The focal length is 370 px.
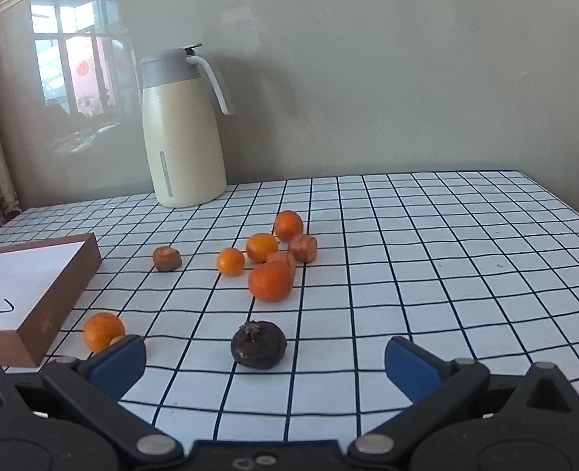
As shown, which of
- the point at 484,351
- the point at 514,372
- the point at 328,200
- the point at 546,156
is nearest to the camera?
the point at 514,372

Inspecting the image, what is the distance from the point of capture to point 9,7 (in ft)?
1.94

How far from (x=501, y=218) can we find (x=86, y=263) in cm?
56.3

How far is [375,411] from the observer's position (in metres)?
0.22

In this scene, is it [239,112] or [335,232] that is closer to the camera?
[335,232]

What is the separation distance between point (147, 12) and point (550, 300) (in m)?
0.81

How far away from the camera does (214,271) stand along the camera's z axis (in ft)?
1.38

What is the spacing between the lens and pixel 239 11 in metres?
0.61

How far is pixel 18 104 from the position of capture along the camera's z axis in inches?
27.58

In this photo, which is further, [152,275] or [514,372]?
[152,275]

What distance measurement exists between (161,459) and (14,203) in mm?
1027

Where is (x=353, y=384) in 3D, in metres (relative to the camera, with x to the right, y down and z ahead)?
(0.047, 0.106, 0.249)

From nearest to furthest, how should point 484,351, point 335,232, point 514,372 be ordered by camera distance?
point 514,372 < point 484,351 < point 335,232

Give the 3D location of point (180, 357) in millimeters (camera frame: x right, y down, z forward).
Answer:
(-92, 102, 291)

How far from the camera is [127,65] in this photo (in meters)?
0.66

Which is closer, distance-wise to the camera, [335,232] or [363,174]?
[335,232]

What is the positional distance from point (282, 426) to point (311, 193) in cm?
45.5

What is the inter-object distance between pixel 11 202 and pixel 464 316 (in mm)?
1019

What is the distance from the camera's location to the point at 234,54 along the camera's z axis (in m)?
0.64

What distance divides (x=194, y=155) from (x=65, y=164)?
41.1 centimetres

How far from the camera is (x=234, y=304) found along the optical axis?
1.176 ft

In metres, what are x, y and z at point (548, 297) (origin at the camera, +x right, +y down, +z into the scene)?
(0.259, 0.058, 0.298)

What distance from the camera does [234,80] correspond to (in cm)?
66.4
